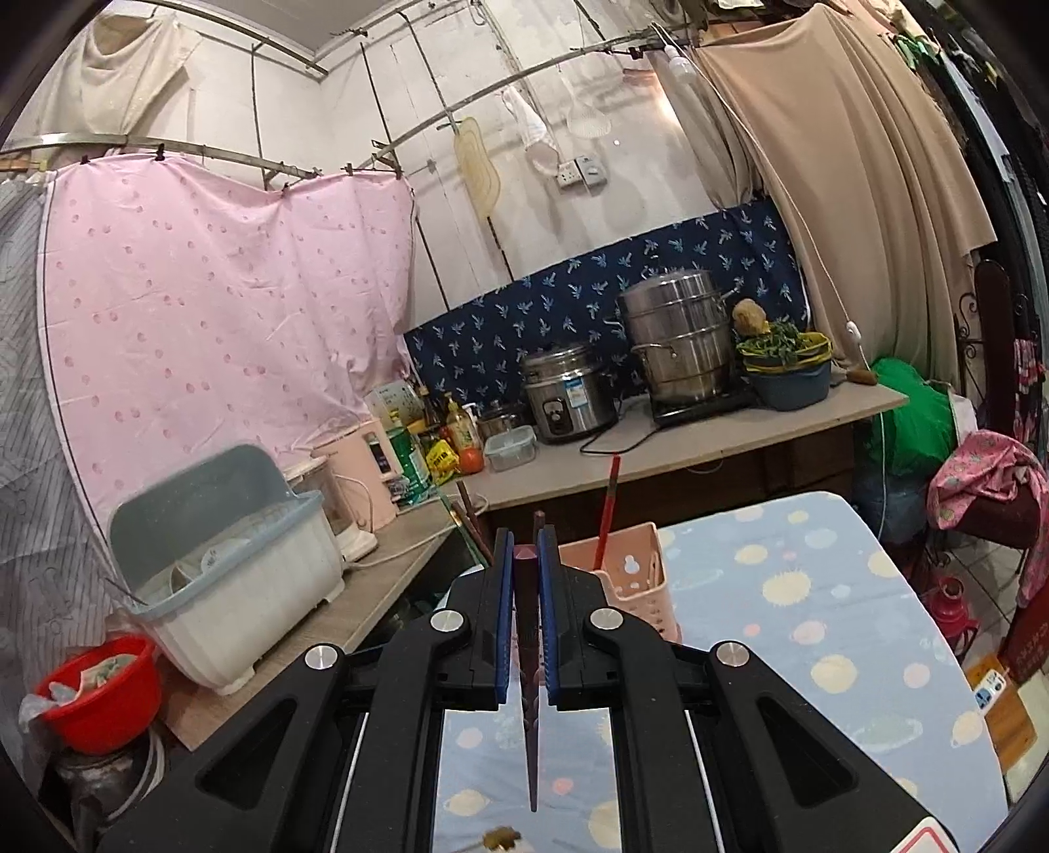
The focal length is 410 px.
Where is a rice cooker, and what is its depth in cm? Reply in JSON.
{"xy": [568, 394], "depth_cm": 111.4}
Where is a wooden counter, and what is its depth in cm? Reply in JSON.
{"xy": [689, 434], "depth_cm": 91.0}
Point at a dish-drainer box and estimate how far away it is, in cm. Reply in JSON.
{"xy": [230, 565], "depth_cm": 43.1}
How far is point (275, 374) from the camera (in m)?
0.887
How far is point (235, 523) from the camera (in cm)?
66.6
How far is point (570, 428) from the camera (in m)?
1.136
